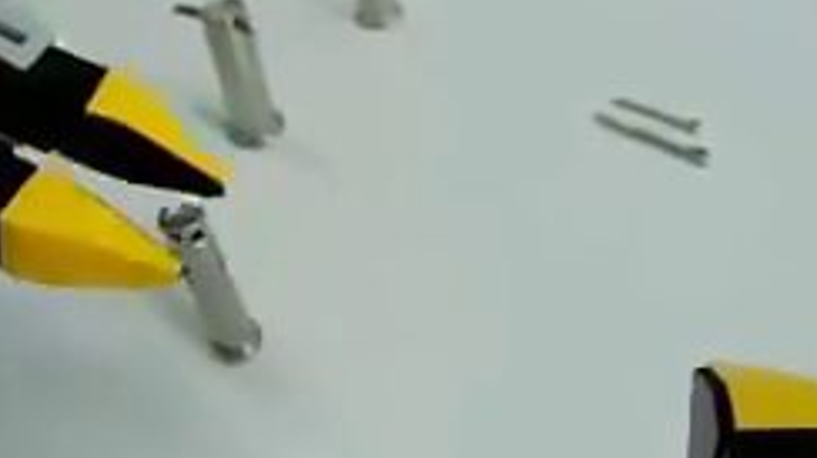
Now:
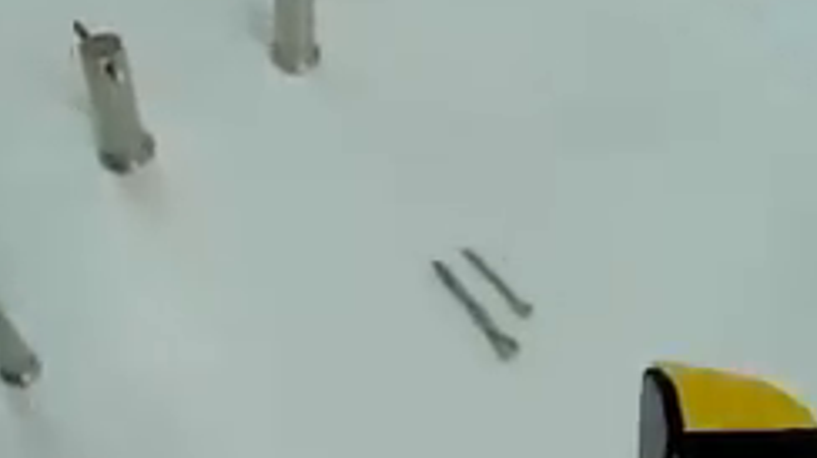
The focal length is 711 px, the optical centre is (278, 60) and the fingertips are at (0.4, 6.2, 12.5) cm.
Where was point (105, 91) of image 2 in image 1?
[234, 63]
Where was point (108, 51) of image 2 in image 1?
[233, 9]
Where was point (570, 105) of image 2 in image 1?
out of view
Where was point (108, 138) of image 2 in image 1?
[242, 118]
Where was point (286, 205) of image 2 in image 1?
[435, 120]
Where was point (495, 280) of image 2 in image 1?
[653, 114]
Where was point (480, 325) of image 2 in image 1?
[661, 148]
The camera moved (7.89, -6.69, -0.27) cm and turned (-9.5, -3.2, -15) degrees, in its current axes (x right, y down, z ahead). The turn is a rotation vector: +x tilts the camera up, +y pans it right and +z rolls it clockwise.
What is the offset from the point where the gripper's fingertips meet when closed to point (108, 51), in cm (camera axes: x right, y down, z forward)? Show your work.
In image 1: (233, 9)
Lens distortion: small
Without the rotation = (233, 9) rotated by (9.5, 3.2, 15) degrees = (302, -116)
Parallax in x = 302 - 108 = 194 px
Pixels from centre = 302 - 278 = 24 px
Depth = (focal length * move right - pixels from centre * move ahead) / parallax = (711 * 7.89 - 24 * (-0.27)) / 194 = (5609.79 - (-6.48)) / 194 = 5616.27 / 194 = 28.9 cm
Right of the camera ~ -7.1 cm
Down from the camera ~ -0.4 cm
Offset = (right, down, depth) - fingertips = (-7.1, -0.4, 28.9) - (0.4, 6.2, 12.5) = (-7.5, -6.6, 16.4) cm
Between the fingers? no
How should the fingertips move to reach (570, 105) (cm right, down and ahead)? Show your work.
In image 1: out of view, so can't triangulate
Depth ~ 34.0 cm
Right of the camera ~ 14.9 cm
Down from the camera ~ 2.3 cm
Offset = (right, down, depth) - fingertips = (14.9, 2.3, 34.0) - (0.4, 6.2, 12.5) = (14.5, -3.9, 21.5) cm
Between the fingers? no
